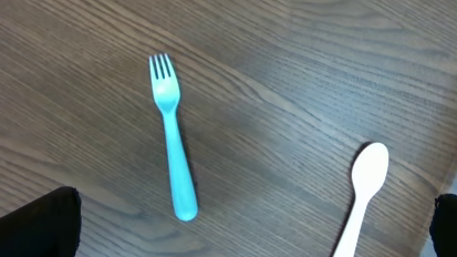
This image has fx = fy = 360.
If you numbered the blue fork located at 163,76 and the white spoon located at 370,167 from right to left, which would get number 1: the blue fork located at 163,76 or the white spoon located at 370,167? The white spoon
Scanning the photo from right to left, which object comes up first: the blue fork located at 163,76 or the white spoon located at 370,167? The white spoon
